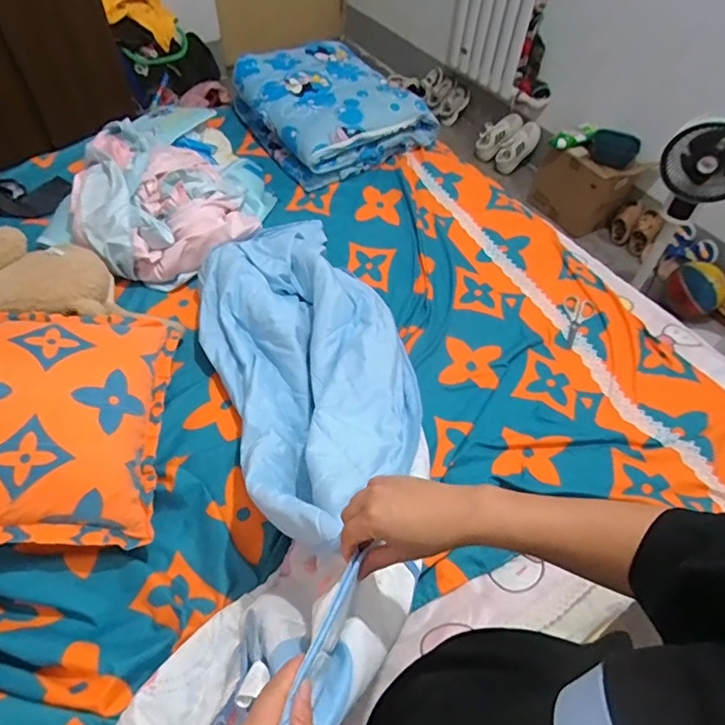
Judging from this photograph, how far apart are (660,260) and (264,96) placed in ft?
5.657

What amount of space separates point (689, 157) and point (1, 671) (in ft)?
6.349

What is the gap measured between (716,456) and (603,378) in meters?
0.266

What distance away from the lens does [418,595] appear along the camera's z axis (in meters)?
0.871

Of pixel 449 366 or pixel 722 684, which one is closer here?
pixel 722 684

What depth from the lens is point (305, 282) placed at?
116.1 centimetres

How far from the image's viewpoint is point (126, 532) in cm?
82.2

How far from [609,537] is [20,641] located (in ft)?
2.797

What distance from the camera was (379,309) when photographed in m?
1.140

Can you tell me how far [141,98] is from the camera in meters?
2.442

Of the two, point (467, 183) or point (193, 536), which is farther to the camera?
point (467, 183)

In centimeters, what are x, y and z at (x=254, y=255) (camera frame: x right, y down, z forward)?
(-24.6, -24.5, 115.6)

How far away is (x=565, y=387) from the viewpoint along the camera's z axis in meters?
1.155

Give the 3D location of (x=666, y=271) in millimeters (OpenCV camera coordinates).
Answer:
(1296, -390, 2167)

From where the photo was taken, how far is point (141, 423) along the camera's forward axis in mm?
904

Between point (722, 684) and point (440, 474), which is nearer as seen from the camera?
point (722, 684)

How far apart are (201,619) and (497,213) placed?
4.063ft

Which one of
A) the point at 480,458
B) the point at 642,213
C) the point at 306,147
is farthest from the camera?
the point at 642,213

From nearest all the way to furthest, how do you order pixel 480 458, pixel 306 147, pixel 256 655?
pixel 256 655 → pixel 480 458 → pixel 306 147

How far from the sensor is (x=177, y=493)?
3.014ft

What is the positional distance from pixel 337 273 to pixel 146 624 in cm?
77.3

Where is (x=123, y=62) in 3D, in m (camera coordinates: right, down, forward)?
(-1.066, -1.336, 2.266)

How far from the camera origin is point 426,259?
4.416ft
